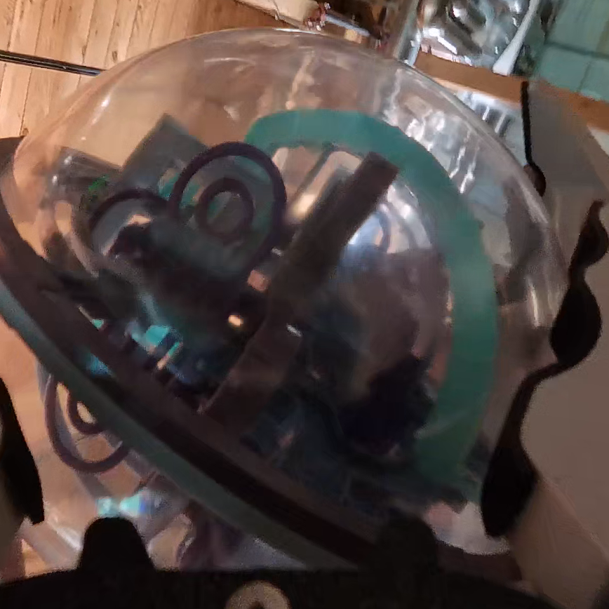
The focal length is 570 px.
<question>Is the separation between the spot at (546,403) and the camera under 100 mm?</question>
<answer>Yep</answer>
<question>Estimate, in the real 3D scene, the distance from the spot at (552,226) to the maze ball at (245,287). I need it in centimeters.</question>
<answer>It's about 9.1 cm.</answer>
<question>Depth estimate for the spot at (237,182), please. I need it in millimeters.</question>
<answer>Estimated at 136 mm.</answer>
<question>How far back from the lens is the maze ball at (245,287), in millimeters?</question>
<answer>The maze ball at (245,287) sits about 127 mm away.</answer>
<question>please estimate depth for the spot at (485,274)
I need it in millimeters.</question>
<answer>Roughly 143 mm.</answer>
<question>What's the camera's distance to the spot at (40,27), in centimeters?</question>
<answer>218.0 cm or so.</answer>
